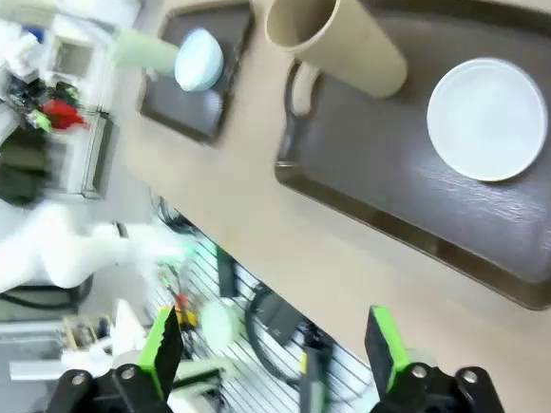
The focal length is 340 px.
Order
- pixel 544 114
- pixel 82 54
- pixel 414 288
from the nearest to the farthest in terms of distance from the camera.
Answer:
1. pixel 544 114
2. pixel 414 288
3. pixel 82 54

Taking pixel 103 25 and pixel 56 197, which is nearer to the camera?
pixel 103 25

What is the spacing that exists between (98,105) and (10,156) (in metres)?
1.262

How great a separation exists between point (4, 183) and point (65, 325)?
5.560ft

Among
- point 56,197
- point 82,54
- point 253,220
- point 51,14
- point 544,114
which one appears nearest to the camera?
point 544,114

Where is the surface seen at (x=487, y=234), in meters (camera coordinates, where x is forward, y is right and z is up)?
(0.301, 0.213, -0.027)

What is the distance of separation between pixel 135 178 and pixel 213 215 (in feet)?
8.900

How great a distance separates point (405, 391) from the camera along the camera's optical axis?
0.082 m

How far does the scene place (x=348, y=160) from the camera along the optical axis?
425 millimetres

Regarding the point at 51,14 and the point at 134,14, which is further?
the point at 134,14

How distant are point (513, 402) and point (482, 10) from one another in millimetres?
418

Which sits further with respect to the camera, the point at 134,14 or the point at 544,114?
the point at 134,14

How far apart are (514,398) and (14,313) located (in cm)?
448.0

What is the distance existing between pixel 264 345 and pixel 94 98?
13.235 ft

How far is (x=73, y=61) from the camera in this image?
3340 millimetres

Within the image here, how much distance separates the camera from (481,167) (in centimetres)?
27.4

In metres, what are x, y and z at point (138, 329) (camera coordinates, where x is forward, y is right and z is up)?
(1.054, -0.464, -0.416)

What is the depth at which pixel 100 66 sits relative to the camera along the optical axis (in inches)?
140.78

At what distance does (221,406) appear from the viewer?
81.5cm

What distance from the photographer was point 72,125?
11.263ft

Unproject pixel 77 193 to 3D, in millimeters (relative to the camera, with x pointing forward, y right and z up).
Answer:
(3908, -2521, 187)

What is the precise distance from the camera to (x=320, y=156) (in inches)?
17.97

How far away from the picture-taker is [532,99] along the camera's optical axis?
239 mm
